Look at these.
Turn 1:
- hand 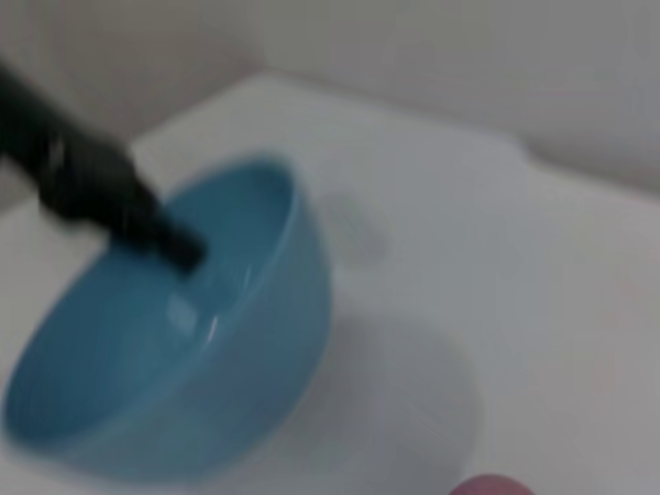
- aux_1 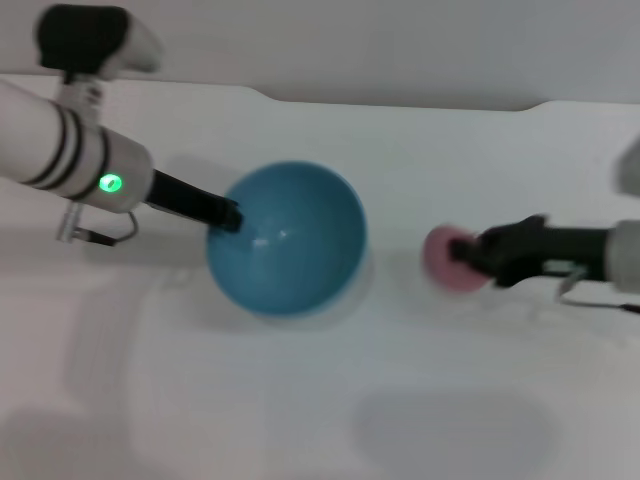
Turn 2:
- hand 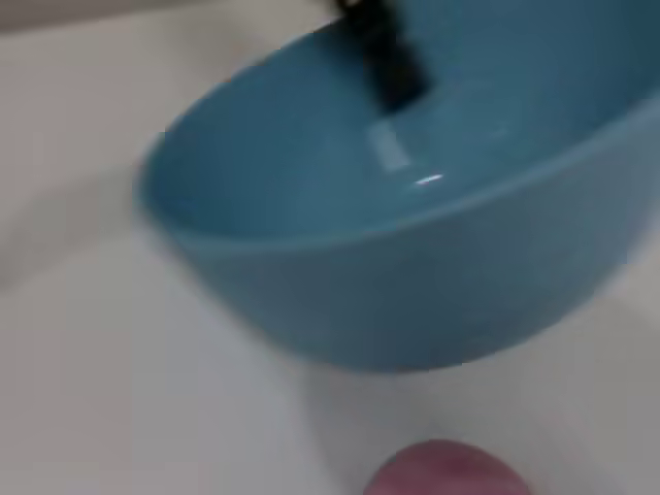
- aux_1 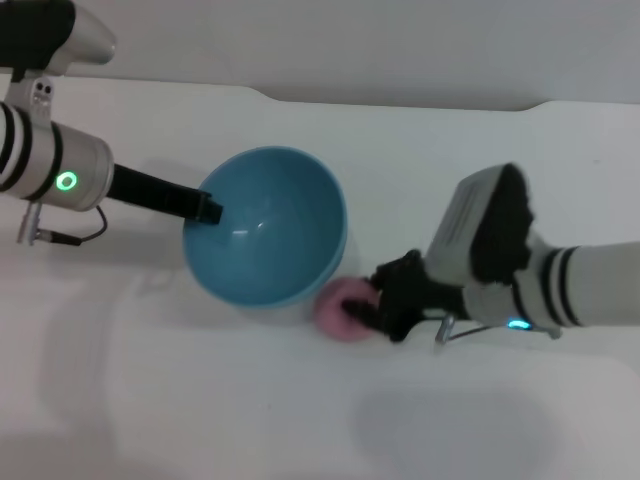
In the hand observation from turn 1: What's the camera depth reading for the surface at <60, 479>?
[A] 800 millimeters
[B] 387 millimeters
[B] 387 millimeters
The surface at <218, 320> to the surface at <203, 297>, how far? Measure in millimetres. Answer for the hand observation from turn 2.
18 millimeters
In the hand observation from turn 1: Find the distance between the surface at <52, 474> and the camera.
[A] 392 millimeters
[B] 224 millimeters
[A] 392 millimeters
